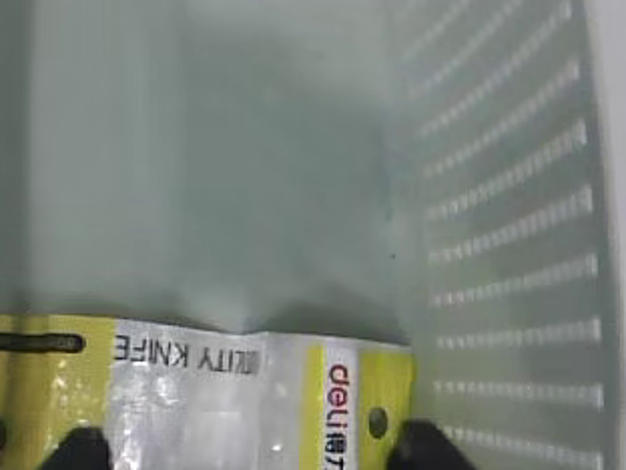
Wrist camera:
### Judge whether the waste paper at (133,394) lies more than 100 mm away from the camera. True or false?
true

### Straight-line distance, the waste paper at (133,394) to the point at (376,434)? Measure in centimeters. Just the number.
5.7

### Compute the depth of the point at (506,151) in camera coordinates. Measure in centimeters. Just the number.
20.2

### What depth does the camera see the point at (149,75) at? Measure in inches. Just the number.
10.0

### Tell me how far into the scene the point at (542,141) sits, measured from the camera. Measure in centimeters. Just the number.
18.9

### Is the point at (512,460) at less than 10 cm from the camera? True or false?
false

